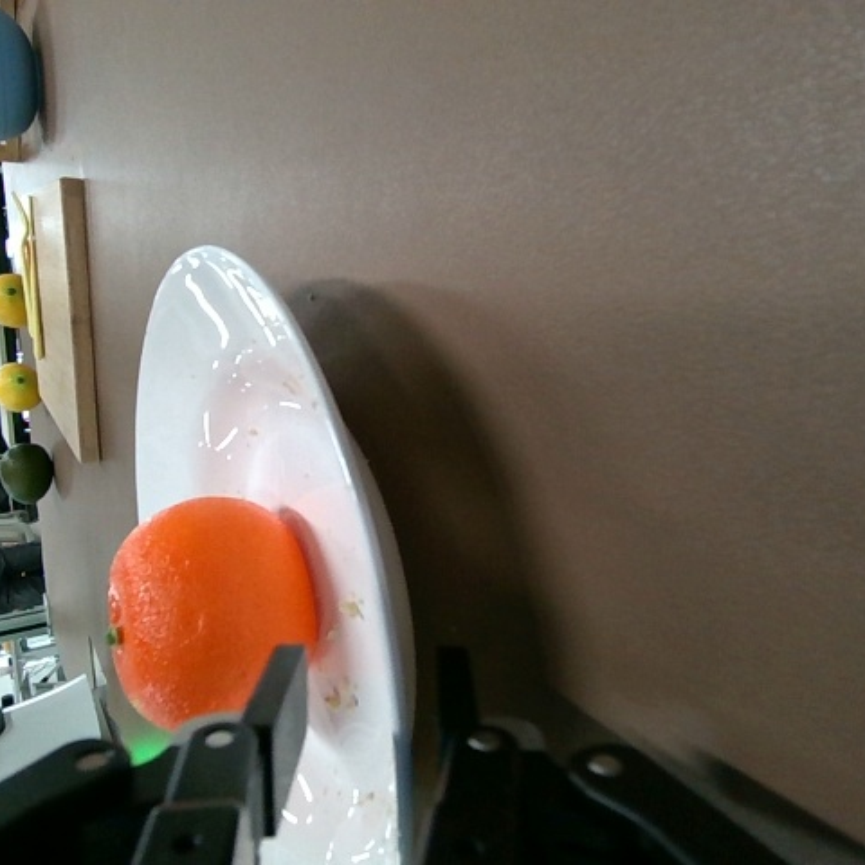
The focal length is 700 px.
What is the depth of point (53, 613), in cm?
125.7
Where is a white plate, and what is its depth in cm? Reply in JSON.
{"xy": [251, 363], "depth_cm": 24.0}
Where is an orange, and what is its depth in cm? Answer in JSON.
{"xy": [206, 602], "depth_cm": 20.2}
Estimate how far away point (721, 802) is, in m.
0.12
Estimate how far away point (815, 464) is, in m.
0.10
